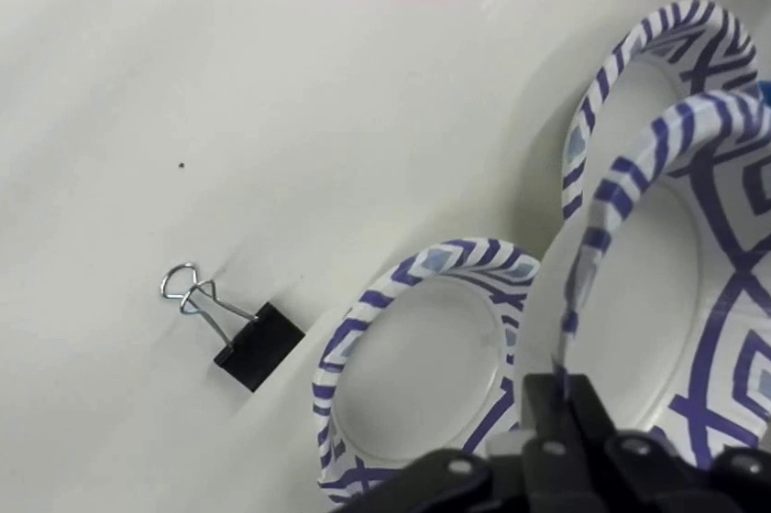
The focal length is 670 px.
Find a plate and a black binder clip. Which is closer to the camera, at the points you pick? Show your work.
Plate: pixel (420, 351), depth ~ 32.3 cm
Black binder clip: pixel (253, 354), depth ~ 27.4 cm
Compare the depths: 27.4 < 32.3
Answer: black binder clip
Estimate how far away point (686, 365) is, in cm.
25.0
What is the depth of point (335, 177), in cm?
27.9
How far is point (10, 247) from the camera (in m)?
0.221
